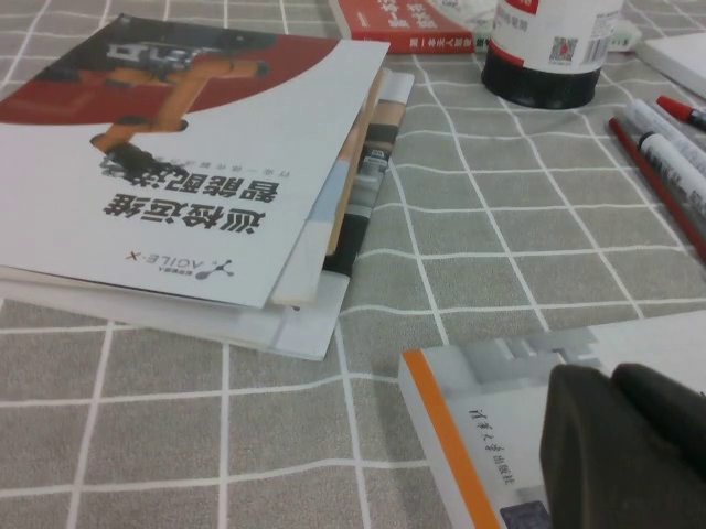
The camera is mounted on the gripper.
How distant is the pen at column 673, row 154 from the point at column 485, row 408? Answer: A straight line from the point at column 485, row 408 to the pen at column 673, row 154 would be 24.8 cm long.
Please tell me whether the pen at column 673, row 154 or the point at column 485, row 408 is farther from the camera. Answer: In this photo, of the pen at column 673, row 154 and the point at column 485, row 408, the more distant one is the pen.
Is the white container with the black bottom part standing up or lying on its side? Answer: It's standing up.
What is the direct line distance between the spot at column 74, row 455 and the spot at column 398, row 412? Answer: The estimated distance from the spot at column 398, row 412 to the spot at column 74, row 455 is 12.1 cm.
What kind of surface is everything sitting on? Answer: A grey cloth with a white grid pattern.
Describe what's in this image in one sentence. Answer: A dark gripper is over a book at the lower right, with a stack of brochures at the left and a red book, a white container with a black base, and some pens and markers further back.
